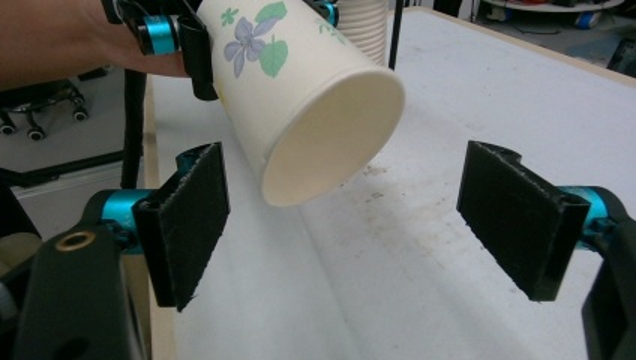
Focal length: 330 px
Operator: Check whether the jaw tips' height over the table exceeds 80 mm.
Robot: Yes
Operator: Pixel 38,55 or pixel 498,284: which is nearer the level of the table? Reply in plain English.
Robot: Pixel 498,284 is lower.
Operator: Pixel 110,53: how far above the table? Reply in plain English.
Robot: Its height is 107 mm.
